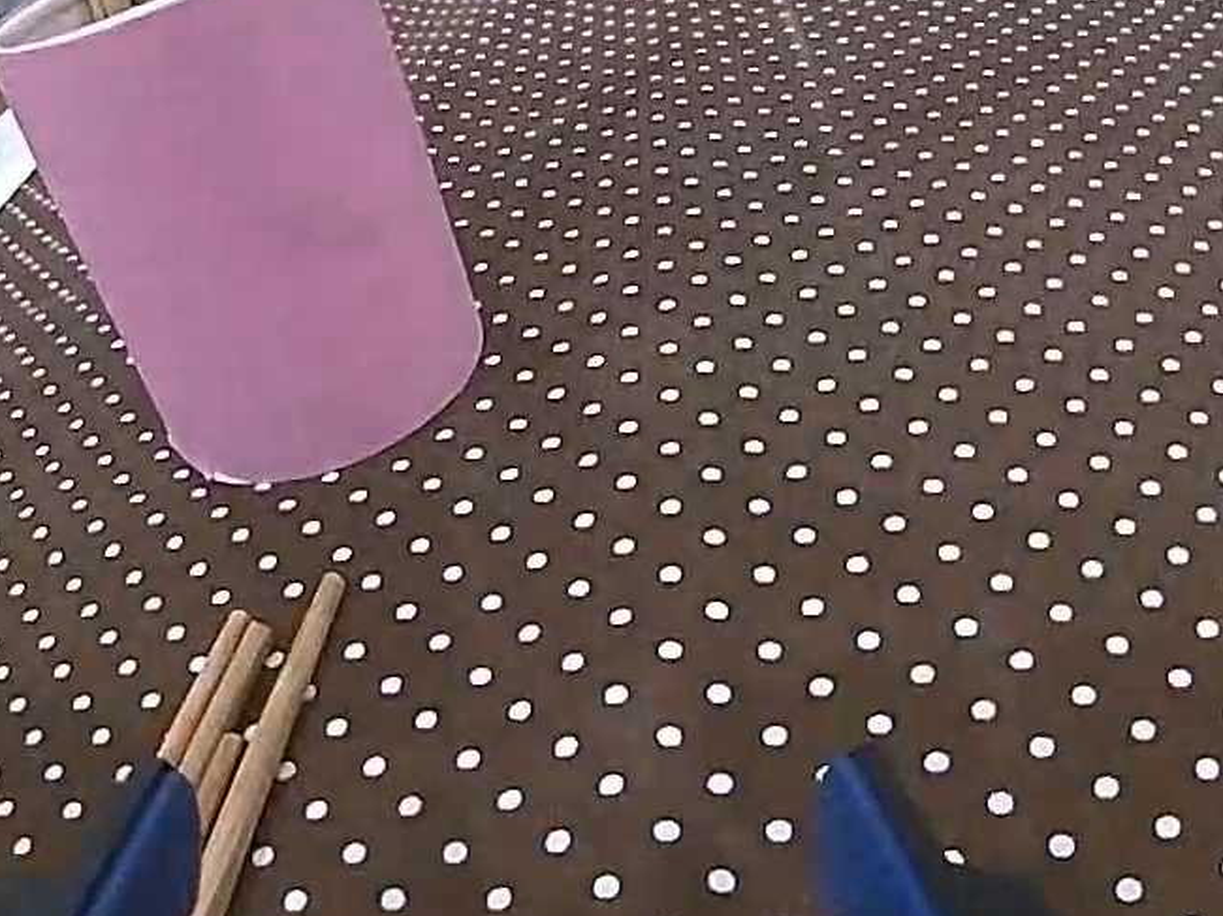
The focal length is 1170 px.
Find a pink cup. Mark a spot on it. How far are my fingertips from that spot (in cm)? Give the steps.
Where the fingertips would meet: at (521, 797), depth ≈ 12.9 cm
Pink cup: at (224, 142), depth ≈ 20.2 cm
Forward = object depth − fingertip depth = 20.2 − 12.9 = 7.3 cm
Right of the fingertips ≈ -5.3 cm
Down from the fingertips ≈ -9.7 cm
Total distance = √(forward² + right² + down²) = √(7.3² + (-5.3)² + (-9.7)²) = 13.2 cm
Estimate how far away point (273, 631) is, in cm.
21.5
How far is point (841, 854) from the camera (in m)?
0.103
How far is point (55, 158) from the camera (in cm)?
20.7
